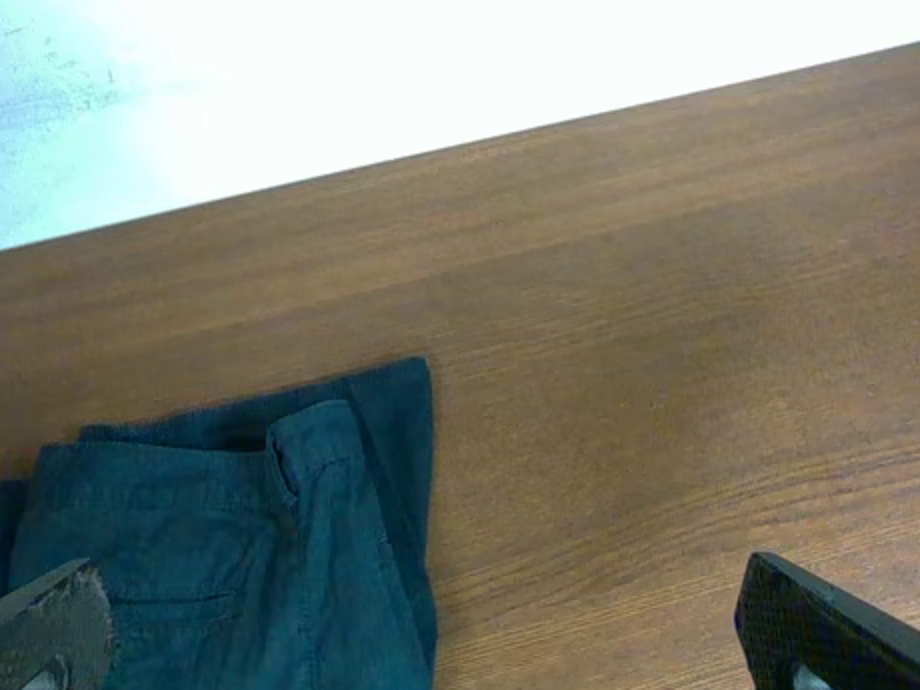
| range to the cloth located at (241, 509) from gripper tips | 33.1 cm |
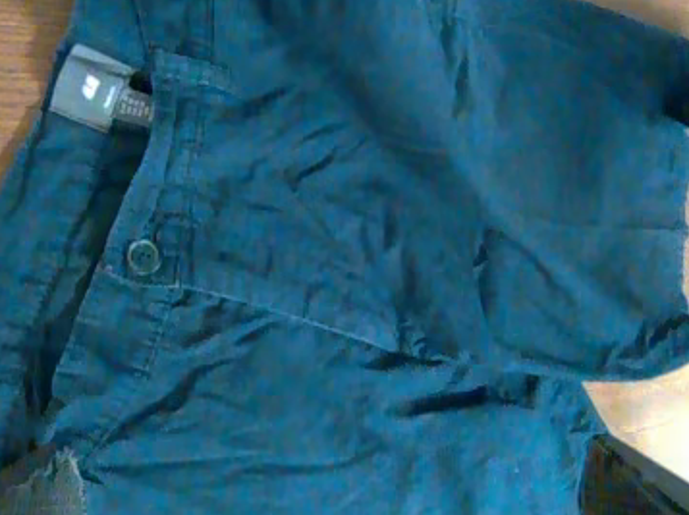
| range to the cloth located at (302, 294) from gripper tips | 26.0 cm |
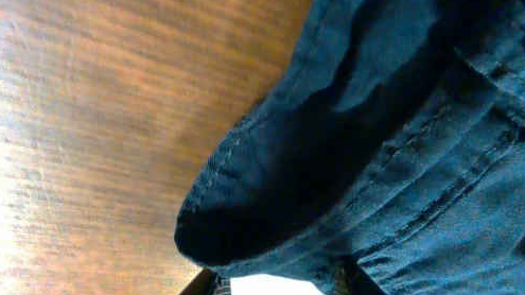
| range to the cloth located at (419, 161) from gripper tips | 4.7 cm |
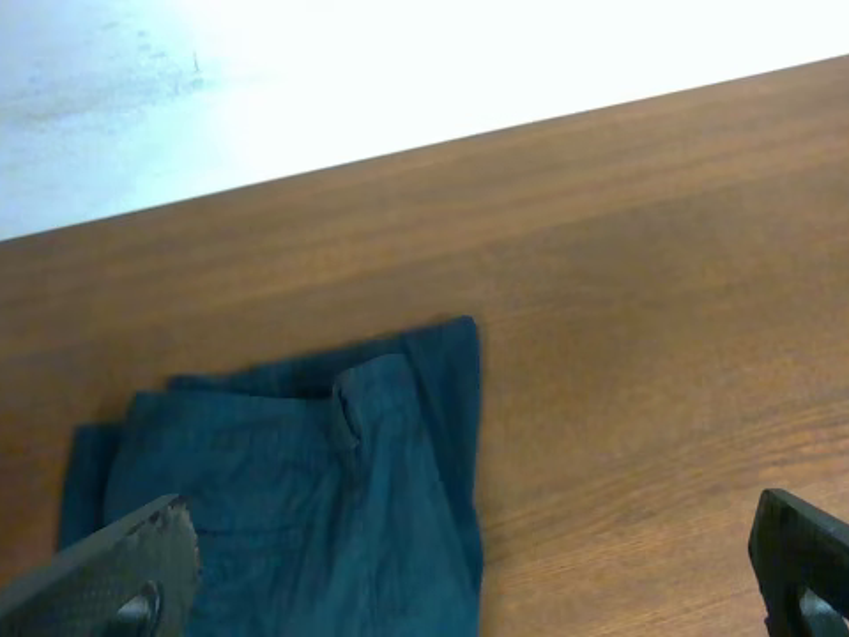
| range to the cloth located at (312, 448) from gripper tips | 33.1 cm |
